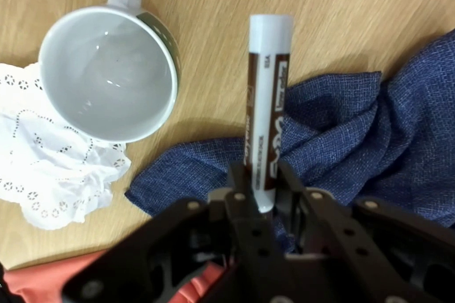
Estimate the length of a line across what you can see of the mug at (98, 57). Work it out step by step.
True size ≈ 11.9 cm
Endpoints: (69, 13), (148, 135)
Apparent size = √((148 − 69)² + (135 − 13)²) = 145 px
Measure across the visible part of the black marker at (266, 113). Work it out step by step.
True size ≈ 1.6 cm
Endpoints: (246, 112), (282, 114)
Apparent size = √((282 − 246)² + (114 − 112)²) = 36 px
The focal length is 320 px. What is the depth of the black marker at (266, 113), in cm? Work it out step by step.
Distance = focal length × true size ÷ apparent size = 320 × 1.6 ÷ 36 = 14.2 cm
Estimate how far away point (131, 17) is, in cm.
25.2
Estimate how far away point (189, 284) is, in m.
0.467
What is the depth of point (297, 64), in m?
0.351
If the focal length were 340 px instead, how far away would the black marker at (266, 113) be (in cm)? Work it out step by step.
Distance = focal length × true size ÷ apparent size = 340 × 1.6 ÷ 36 = 15.1 cm
